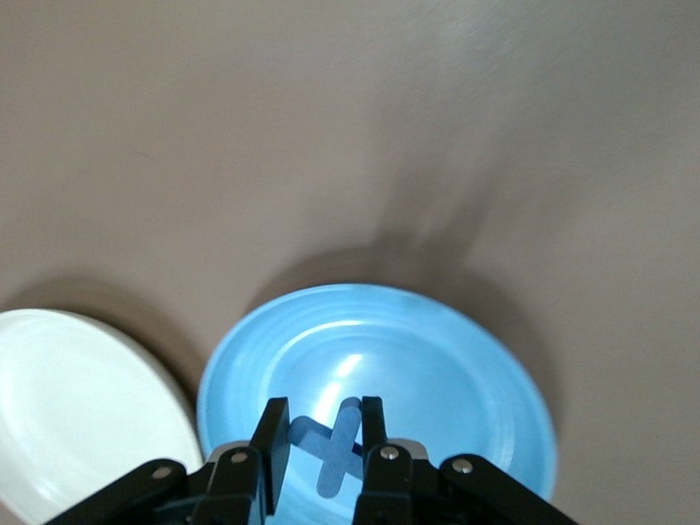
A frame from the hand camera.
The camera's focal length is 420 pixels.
far object the surface at 521,78 vs the surface at 83,448 = the surface at 83,448
blue X-shaped letter (x, y) = 341,448
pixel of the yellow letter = no yellow letter in this image
